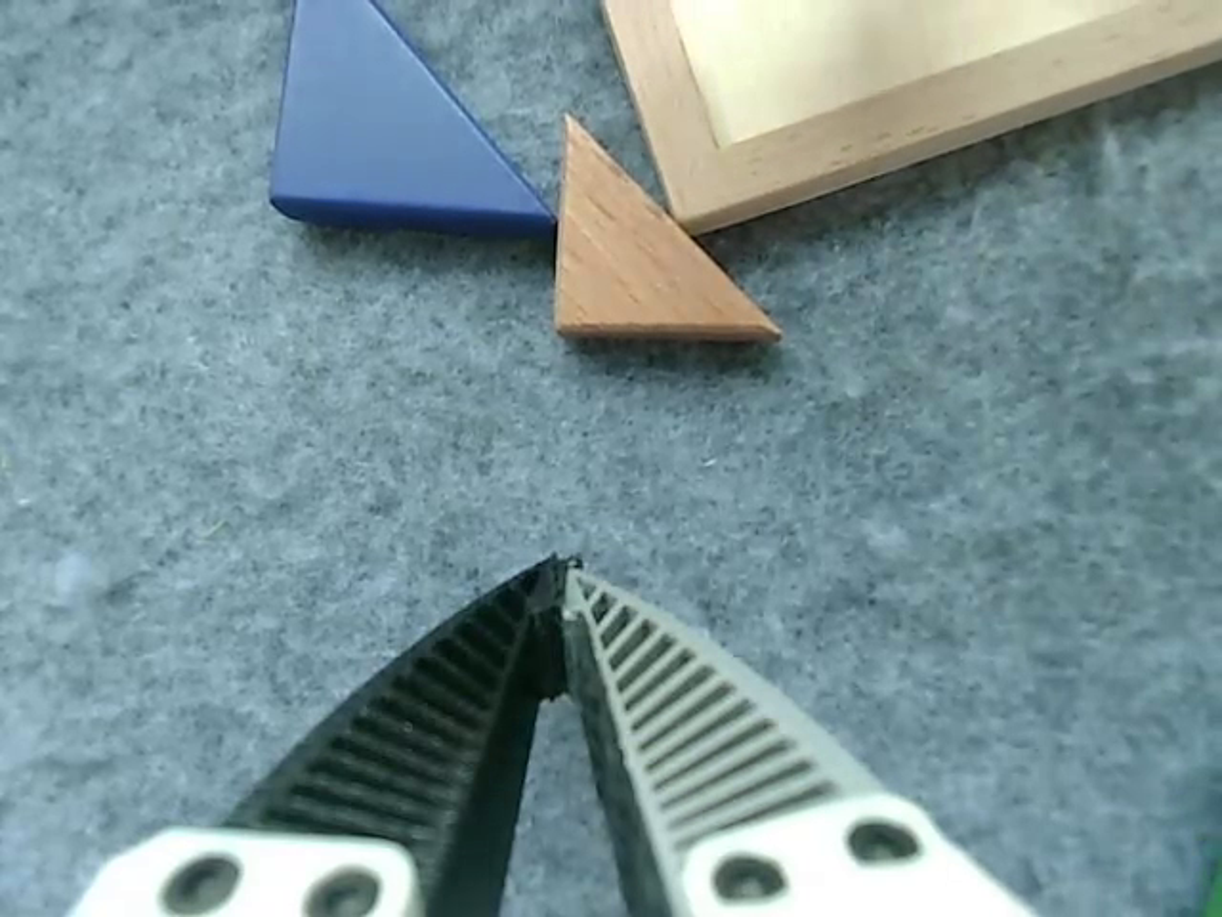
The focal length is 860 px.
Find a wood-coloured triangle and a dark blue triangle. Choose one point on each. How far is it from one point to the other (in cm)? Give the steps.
Wood-coloured triangle: at (629, 258), depth ≈ 13.0 cm
Dark blue triangle: at (392, 134), depth ≈ 13.7 cm
Offset across the image ≈ 4.3 cm
Depth offset = 13.7 - 13.0 = 0.7 cm
Straight-line distance = √(offset across the image² + depth offset²) = √(4.3² + 0.7²) = 4.4 cm
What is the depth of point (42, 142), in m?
0.155
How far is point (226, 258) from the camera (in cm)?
14.9
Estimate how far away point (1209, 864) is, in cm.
12.2
